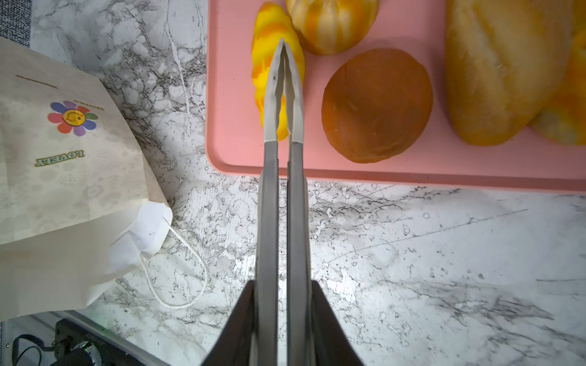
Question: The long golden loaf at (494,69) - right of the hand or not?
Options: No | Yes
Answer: Yes

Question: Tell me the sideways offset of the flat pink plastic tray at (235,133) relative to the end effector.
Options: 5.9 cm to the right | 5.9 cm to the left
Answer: 5.9 cm to the left

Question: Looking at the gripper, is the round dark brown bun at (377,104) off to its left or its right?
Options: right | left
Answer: right

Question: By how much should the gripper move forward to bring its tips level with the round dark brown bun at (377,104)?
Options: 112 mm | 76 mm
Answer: 112 mm

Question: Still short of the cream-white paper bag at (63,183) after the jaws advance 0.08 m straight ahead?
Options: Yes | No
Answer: Yes

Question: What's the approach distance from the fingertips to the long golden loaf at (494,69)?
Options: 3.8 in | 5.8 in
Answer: 3.8 in

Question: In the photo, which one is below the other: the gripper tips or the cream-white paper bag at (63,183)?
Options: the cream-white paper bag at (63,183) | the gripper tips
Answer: the gripper tips

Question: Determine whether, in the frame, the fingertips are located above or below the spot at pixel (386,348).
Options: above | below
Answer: above

